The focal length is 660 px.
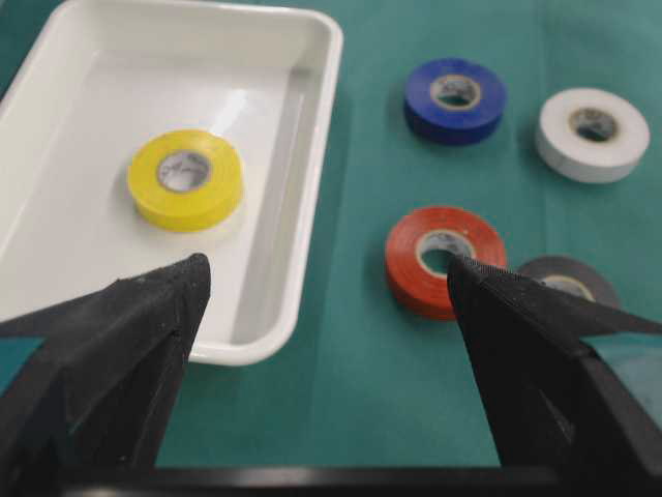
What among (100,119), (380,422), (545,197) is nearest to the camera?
(380,422)

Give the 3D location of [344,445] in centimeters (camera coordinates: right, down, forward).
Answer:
(1.3, 11.1, 35.9)

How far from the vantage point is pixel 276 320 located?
1.172ft

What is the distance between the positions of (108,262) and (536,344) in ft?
1.172

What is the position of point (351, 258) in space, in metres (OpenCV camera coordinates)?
(0.019, 0.010, 0.427)

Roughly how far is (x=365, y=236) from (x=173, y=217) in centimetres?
12.5

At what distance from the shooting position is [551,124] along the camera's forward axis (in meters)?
0.469

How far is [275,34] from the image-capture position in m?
0.507

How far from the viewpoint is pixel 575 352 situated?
0.099 meters

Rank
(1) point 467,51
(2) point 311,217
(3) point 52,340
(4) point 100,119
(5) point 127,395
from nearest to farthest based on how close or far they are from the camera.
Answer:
(3) point 52,340, (5) point 127,395, (2) point 311,217, (4) point 100,119, (1) point 467,51

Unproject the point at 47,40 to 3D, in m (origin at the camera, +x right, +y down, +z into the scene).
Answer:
(-0.204, -0.150, 0.488)

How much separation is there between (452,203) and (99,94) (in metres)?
0.282

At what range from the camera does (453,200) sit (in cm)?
45.4

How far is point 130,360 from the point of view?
11.4cm

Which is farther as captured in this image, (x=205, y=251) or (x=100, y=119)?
(x=100, y=119)

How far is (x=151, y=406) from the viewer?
0.130 meters

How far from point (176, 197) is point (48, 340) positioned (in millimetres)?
330

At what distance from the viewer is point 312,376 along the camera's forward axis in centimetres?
38.1

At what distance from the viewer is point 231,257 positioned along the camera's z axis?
42.7cm

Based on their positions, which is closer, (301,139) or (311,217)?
(311,217)

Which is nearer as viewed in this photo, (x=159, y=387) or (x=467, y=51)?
(x=159, y=387)

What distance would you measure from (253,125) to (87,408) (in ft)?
1.351

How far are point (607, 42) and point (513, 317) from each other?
505 mm
